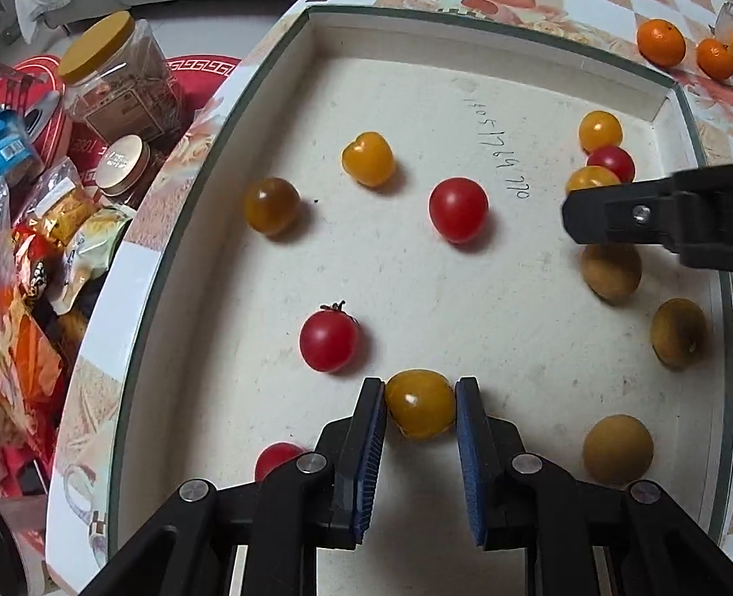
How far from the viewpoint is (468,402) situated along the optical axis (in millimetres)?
103

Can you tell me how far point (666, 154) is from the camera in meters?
0.152

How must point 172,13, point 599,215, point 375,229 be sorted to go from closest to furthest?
point 599,215
point 375,229
point 172,13

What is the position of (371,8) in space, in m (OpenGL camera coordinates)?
(-0.003, 0.150, -0.162)

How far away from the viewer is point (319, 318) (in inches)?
5.05

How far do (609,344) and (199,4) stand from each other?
180.4cm

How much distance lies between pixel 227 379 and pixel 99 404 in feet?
0.251

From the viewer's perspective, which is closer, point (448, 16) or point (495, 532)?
point (495, 532)

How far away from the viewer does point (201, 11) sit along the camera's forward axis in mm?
1146

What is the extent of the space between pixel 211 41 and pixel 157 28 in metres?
0.434

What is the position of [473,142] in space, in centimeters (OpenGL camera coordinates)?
(4.8, 7.3, -16.5)

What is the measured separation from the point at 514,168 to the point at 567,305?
67 millimetres

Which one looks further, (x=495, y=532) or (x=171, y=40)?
(x=171, y=40)

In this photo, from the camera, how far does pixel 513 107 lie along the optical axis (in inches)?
6.73

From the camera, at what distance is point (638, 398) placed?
0.123m

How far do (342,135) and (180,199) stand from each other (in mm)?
86

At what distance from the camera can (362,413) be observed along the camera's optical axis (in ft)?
0.327

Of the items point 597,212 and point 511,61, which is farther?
point 511,61

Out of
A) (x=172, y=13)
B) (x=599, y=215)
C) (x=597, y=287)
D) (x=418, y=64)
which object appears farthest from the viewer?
(x=172, y=13)

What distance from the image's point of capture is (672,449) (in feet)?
0.375

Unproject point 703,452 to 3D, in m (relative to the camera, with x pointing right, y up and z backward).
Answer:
(0.124, -0.061, -0.097)

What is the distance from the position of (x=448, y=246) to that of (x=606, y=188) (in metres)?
0.066

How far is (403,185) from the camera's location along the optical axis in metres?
0.160
